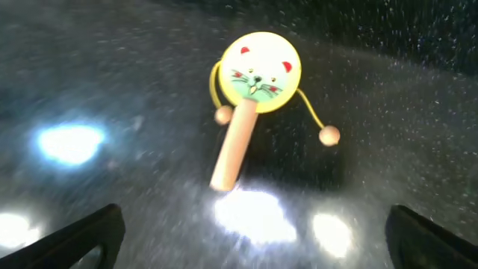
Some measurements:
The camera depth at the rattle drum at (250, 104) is 14.2cm.
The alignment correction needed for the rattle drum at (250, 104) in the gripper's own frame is 0.6cm to the right and 2.6cm up.
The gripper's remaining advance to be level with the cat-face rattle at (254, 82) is 7.0cm.
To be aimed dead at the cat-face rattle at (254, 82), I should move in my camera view up.
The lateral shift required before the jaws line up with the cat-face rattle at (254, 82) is 0.8cm to the right.
